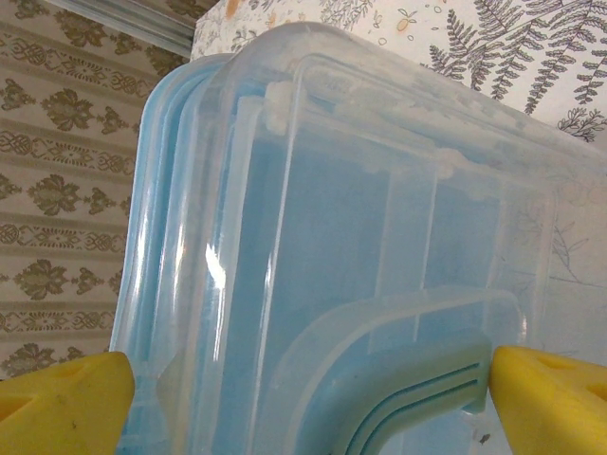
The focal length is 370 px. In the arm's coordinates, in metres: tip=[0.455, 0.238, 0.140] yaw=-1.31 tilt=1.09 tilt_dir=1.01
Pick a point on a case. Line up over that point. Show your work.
Case: pixel (379, 190)
Where the gripper would land: (310, 368)
Error right in the picture ~ 0.017 m
Error up in the picture ~ 0.045 m
Picture right, in the arm's axes = (cos(yaw), sin(yaw)) = (cos(-1.31), sin(-1.31)) = (0.258, -0.966)
Picture up, in the arm's axes = (-sin(yaw), cos(yaw)) = (0.966, 0.258)
Move = error right * picture right + error up * picture up = 0.017 * (0.258, -0.966) + 0.045 * (0.966, 0.258) = (0.048, -0.005) m
New position = tip + move = (0.455, 0.238) + (0.048, -0.005) = (0.503, 0.233) m
Distance to move = sqrt(0.048**2 + (-0.005)**2) = 0.048 m
Lined up before moving (within 0.02 m)? 0.048 >= 0.02, so no
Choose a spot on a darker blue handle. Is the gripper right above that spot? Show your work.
Darker blue handle: pixel (417, 389)
Where the gripper would land: (310, 368)
Error right in the picture ~ 0.017 m
Error up in the picture ~ -0.006 m
Picture right, in the arm's axes = (cos(yaw), sin(yaw)) = (cos(-1.31), sin(-1.31)) = (0.258, -0.966)
Picture up, in the arm's axes = (-sin(yaw), cos(yaw)) = (0.966, 0.258)
Move = error right * picture right + error up * picture up = 0.017 * (0.258, -0.966) + (-0.006) * (0.966, 0.258) = (-0.001, -0.018) m
New position = tip + move = (0.455, 0.238) + (-0.001, -0.018) = (0.454, 0.220) m
Distance to move = sqrt((-0.001)**2 + (-0.018)**2) = 0.018 m
Lined up (within 0.02 m)? 0.018 < 0.02, so yes
